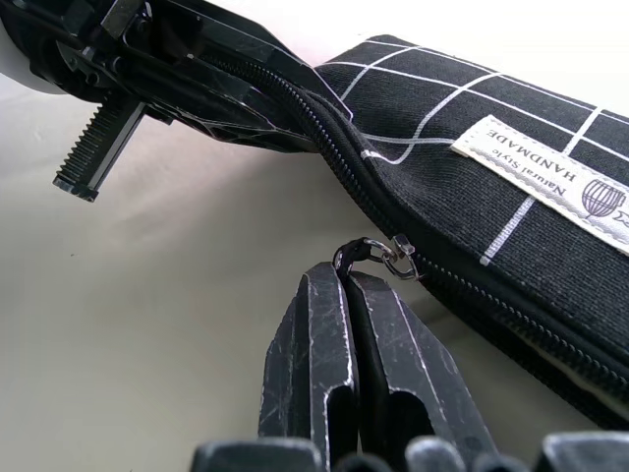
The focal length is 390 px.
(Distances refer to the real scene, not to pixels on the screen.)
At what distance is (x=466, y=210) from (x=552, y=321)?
31 mm

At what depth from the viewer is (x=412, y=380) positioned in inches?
2.36

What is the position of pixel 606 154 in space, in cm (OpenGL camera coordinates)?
(8.3, 2.3, -10.7)

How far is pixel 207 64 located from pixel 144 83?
0.077ft

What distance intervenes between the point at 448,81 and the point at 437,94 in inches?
0.45

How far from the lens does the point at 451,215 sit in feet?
0.305

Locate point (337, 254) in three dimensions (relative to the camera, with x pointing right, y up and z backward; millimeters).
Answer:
(7, -5, -97)

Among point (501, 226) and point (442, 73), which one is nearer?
point (501, 226)

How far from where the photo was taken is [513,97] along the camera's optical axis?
0.125m

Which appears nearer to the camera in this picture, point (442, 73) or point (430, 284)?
point (430, 284)

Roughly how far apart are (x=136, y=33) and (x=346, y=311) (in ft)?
0.372

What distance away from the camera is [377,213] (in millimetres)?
97

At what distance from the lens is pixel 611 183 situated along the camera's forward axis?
10.0cm

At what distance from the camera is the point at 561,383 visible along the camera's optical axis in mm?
86

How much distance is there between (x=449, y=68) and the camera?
14.0 centimetres

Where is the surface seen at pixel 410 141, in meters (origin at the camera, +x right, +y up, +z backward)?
(0.030, 0.028, -0.114)

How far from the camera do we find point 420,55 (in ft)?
0.488

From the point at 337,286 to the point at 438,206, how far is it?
36mm

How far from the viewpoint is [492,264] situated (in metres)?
0.084
